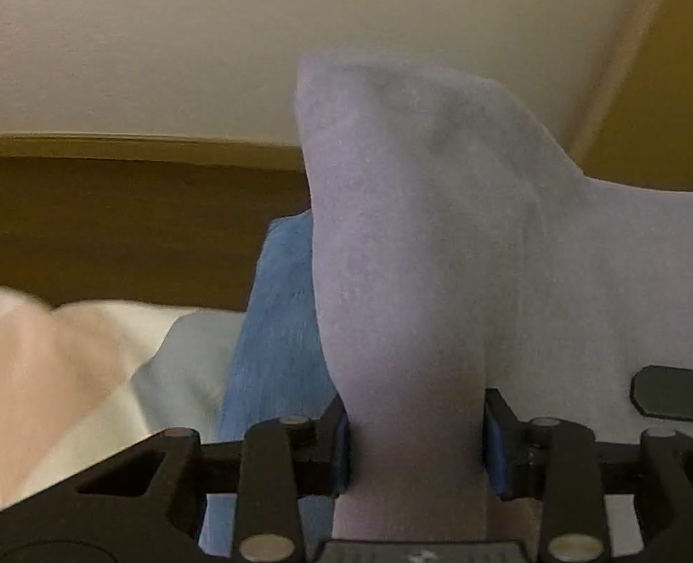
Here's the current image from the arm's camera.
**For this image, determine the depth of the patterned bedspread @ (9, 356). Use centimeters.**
Somewhere near 33.3 cm.

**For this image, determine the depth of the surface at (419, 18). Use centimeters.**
The camera is 99.4 cm from the surface at (419, 18).

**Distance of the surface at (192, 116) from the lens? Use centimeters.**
About 121.4 cm from the camera.

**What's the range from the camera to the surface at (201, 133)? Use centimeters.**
Roughly 126.3 cm.

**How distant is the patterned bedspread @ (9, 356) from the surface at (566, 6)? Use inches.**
44.4 in or so.

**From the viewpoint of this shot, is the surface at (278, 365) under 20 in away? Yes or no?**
yes

